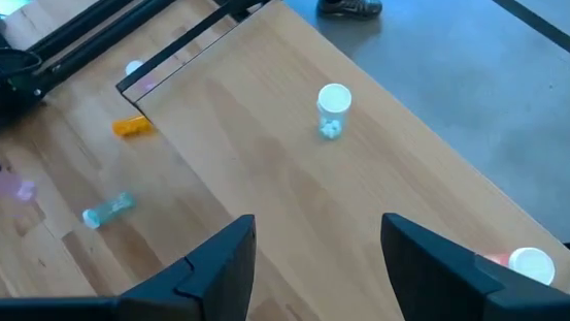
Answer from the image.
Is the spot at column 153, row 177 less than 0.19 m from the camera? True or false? False
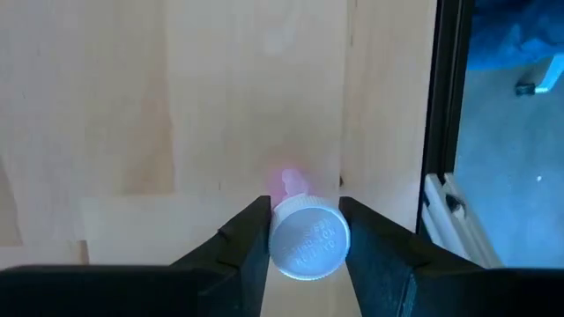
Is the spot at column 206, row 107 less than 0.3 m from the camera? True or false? True
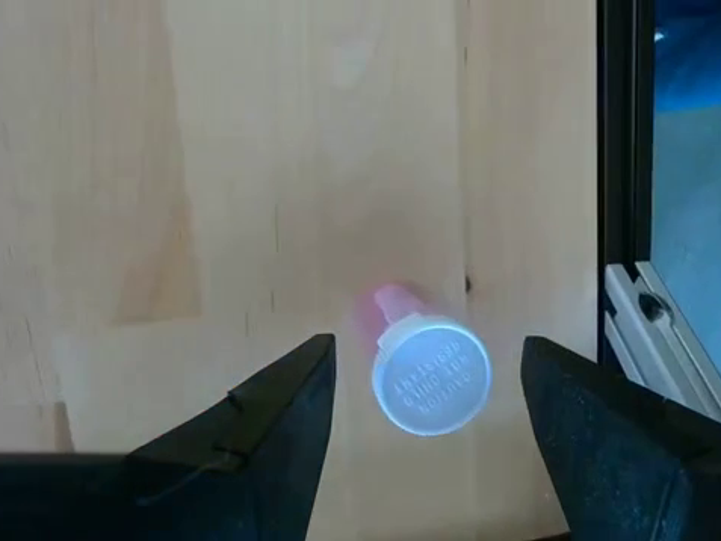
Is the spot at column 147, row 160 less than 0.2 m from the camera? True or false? True
